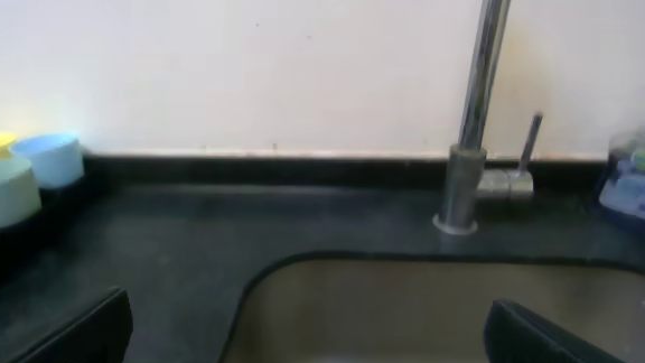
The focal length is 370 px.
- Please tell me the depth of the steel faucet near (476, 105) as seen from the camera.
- Roughly 36.1 cm.
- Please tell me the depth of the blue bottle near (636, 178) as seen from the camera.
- Roughly 40.6 cm.
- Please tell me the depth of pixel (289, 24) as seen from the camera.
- Roughly 43.1 cm.
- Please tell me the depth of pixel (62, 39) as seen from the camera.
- Roughly 44.8 cm.
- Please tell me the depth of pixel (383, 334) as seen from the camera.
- Roughly 29.1 cm.
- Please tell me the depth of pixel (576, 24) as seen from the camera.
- Roughly 42.6 cm.
